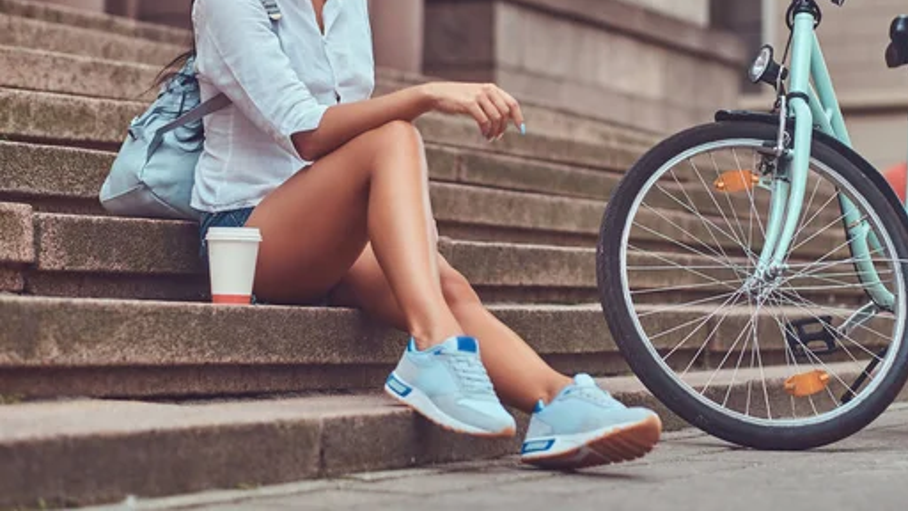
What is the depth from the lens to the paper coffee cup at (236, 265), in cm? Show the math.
Opposite edges: (233, 226), (233, 304)
Real size across the line of sight ≈ 17.3 cm
Size in the image = 304 - 226 = 78 px
Focal length ≈ 1970 px
Distance = focal length · real size / size in the image = 1970 · 17.3 / 78 = 436.9 cm
